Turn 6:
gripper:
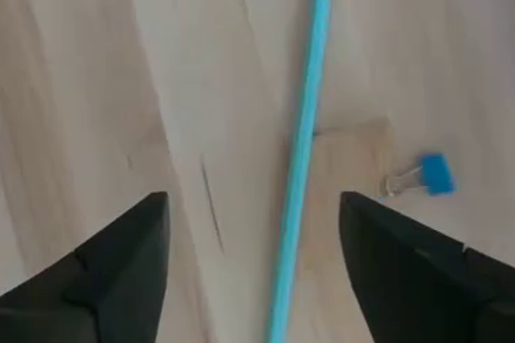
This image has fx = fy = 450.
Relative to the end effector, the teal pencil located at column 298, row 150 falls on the right.
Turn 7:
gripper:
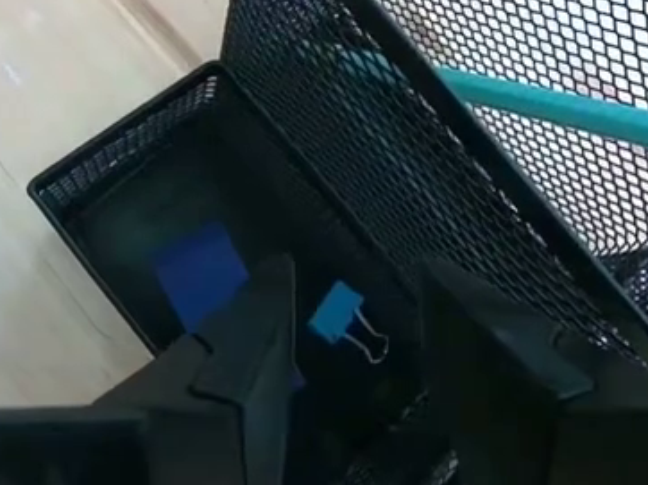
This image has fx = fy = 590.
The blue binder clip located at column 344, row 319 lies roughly 5.9 cm from the fingertips.
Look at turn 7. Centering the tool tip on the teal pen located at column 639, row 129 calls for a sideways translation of 5.0 cm to the right.
